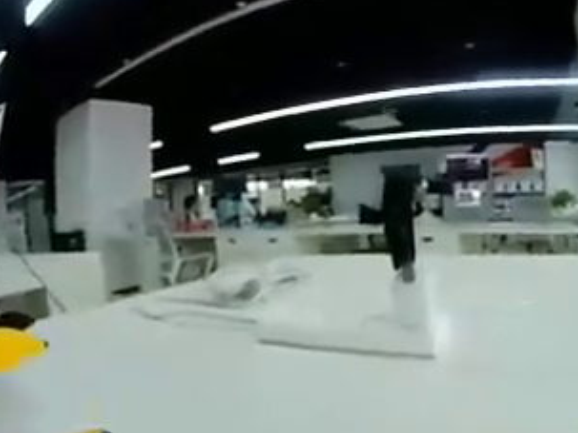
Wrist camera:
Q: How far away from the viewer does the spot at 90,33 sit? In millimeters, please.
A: 3345 millimeters
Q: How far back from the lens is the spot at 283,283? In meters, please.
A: 0.774 meters
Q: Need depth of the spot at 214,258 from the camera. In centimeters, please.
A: 337.0 centimeters
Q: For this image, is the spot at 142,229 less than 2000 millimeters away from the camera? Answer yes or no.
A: No
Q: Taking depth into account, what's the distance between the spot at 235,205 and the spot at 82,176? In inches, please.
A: 74.7 inches
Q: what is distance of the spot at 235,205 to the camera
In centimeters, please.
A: 488.8 centimeters
